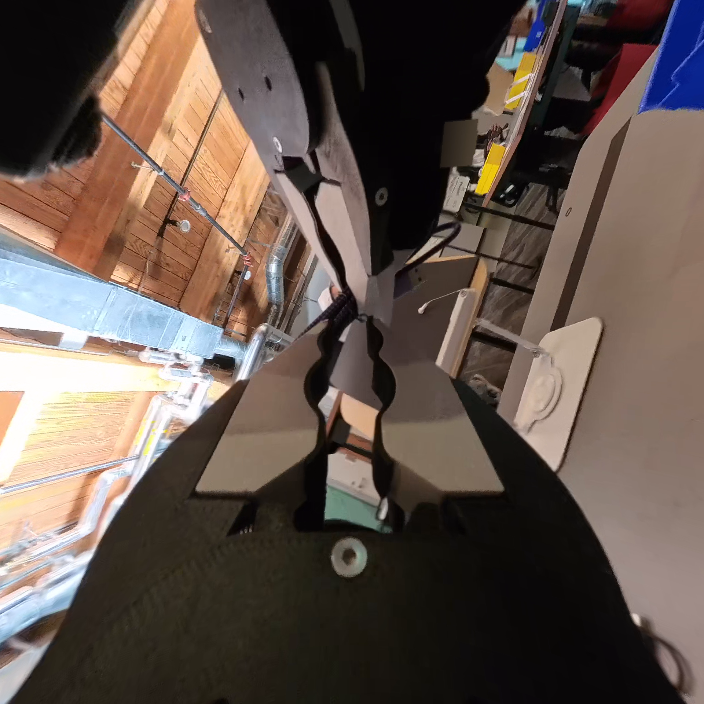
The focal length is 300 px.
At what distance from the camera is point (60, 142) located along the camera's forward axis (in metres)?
0.076

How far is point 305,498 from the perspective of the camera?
74mm

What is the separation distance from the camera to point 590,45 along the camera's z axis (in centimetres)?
224.9

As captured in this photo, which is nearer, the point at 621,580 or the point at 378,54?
the point at 378,54

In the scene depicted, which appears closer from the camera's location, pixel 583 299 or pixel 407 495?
pixel 407 495

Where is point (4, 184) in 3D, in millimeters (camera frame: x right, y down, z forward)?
(-2104, -1012, 1790)

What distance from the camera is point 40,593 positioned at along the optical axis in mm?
2237

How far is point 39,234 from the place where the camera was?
1989 mm

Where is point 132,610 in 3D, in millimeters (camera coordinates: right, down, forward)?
(-32, 38, 44)

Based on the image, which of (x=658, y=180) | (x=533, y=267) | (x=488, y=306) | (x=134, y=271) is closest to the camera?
(x=658, y=180)

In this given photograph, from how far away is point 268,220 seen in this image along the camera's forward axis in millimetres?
4343

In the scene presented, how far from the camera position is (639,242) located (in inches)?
14.65

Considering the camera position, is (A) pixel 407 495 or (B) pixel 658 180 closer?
(A) pixel 407 495

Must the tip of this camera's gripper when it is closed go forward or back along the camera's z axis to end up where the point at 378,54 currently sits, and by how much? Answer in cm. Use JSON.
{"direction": "back", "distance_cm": 7.1}

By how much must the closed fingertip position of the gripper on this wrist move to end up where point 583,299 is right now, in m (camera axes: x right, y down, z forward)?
(0.358, -0.066, 0.306)

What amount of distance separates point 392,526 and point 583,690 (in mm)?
321

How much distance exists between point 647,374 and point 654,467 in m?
0.093

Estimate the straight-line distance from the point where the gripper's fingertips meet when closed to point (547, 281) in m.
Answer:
0.638

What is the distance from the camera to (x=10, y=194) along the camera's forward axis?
1799mm

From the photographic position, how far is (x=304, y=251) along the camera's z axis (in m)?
4.627

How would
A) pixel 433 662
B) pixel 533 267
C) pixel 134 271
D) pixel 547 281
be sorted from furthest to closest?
pixel 533 267 > pixel 134 271 > pixel 547 281 > pixel 433 662

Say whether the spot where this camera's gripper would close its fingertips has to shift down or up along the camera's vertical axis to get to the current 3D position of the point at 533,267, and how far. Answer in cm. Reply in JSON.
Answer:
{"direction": "up", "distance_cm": 83.2}

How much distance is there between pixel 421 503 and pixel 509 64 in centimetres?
501.1

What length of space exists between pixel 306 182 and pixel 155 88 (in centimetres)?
305.9

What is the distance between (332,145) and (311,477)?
99mm

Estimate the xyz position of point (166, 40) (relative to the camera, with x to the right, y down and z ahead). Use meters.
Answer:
(-1.366, -2.295, 2.176)

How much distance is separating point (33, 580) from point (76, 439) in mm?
1157
